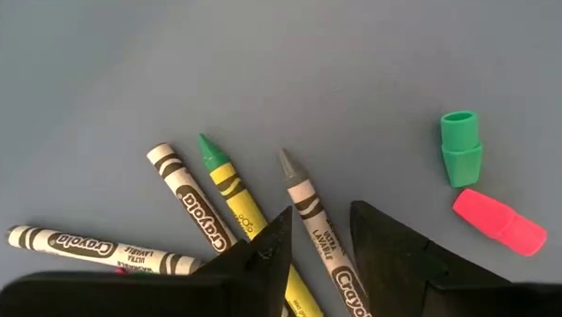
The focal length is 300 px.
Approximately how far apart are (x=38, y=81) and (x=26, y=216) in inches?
2.24

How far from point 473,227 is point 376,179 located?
36 millimetres

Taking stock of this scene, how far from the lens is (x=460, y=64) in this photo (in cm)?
9.3

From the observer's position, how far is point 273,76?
0.340 feet

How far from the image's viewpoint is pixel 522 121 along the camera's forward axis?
0.092 meters

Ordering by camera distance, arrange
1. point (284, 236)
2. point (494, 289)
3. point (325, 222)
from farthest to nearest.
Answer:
point (325, 222)
point (284, 236)
point (494, 289)

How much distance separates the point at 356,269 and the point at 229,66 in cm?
8.4

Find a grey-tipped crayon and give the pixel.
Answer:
(310, 210)

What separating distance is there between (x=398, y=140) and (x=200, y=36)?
0.077 metres

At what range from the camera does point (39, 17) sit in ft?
0.382

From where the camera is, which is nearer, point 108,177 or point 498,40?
point 498,40

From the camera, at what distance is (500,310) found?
1.46 inches

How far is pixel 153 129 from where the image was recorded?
11.4 cm

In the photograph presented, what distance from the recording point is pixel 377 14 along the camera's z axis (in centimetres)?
9.5

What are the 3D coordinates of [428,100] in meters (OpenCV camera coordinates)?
(0.048, -0.019, 0.096)

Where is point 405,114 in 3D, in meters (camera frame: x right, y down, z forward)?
(0.041, -0.014, 0.098)

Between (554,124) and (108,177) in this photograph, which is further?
(108,177)

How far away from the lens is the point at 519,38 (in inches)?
3.50
